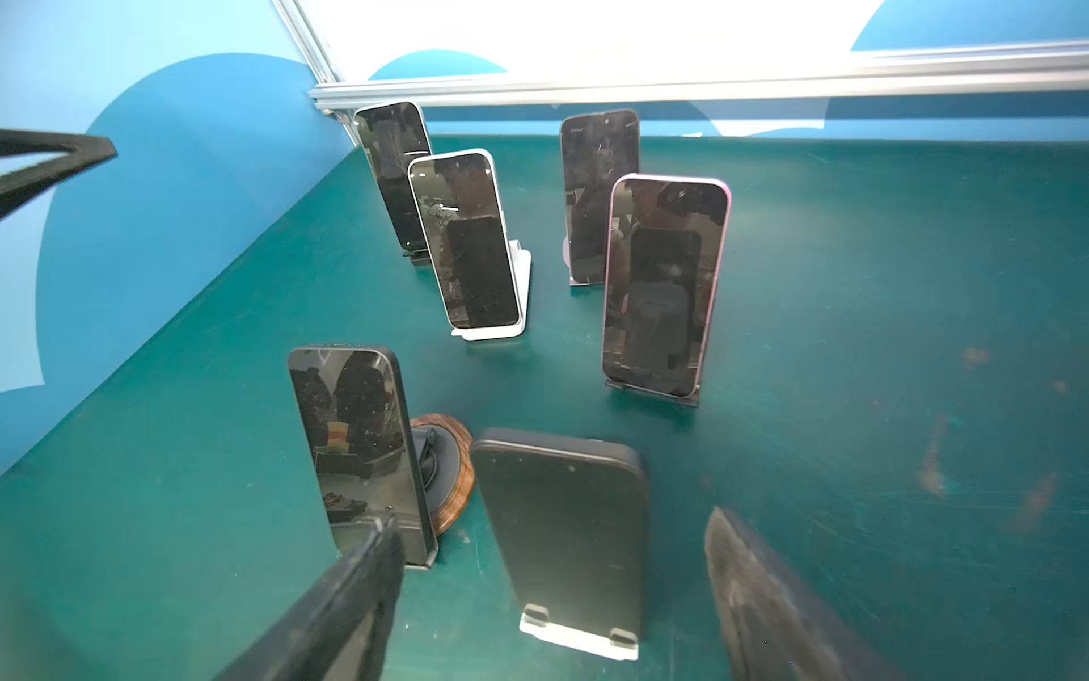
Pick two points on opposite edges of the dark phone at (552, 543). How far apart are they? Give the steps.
Actual size ≈ 7.2 cm
Endpoints: (496, 540), (648, 549)
Size in pixels = √((648 − 496)² + (549 − 540)²) = 152 px
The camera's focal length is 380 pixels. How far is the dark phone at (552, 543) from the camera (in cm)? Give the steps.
Depth = focal length × actual size ÷ size in pixels = 380 × 7.2 ÷ 152 = 18.0 cm
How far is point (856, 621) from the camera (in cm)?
20.8
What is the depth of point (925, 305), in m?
0.311
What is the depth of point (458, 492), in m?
0.286
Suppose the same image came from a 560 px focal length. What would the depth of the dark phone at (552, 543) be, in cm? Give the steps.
Depth = focal length × actual size ÷ size in pixels = 560 × 7.2 ÷ 152 = 26.5 cm
